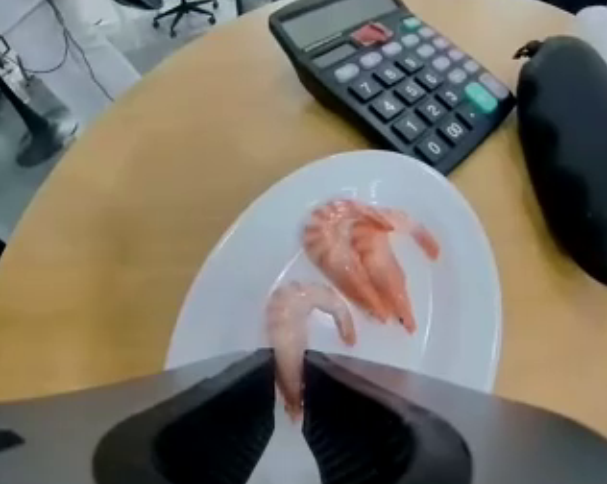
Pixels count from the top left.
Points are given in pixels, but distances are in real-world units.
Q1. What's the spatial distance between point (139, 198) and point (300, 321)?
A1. 11.5 cm

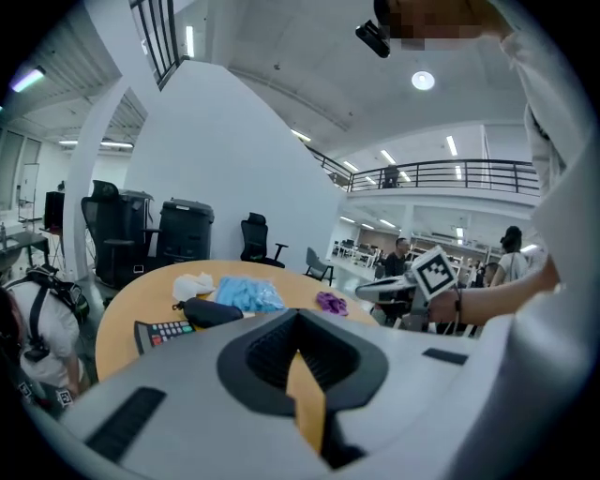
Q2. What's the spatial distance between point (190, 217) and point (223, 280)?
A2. 116.1 cm

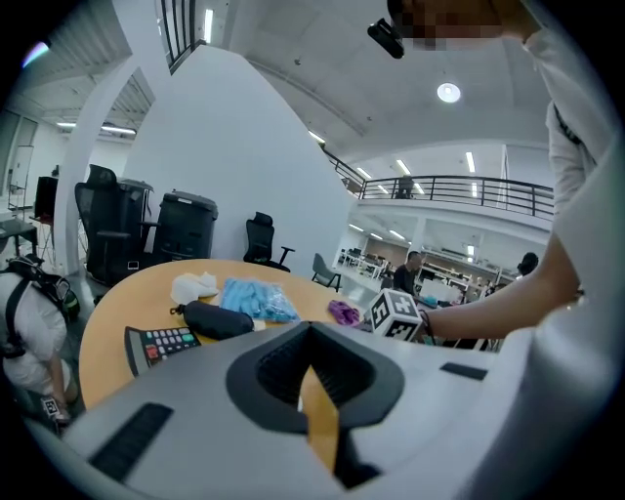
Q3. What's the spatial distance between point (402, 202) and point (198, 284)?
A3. 442.6 cm

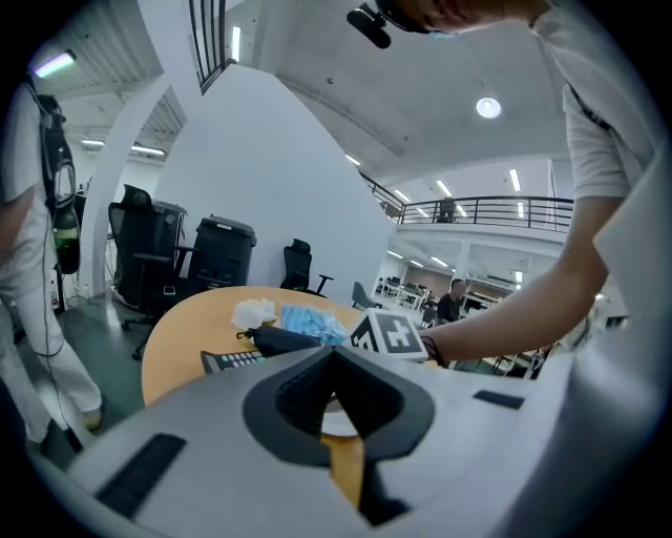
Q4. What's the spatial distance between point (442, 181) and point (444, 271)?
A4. 296.3 cm

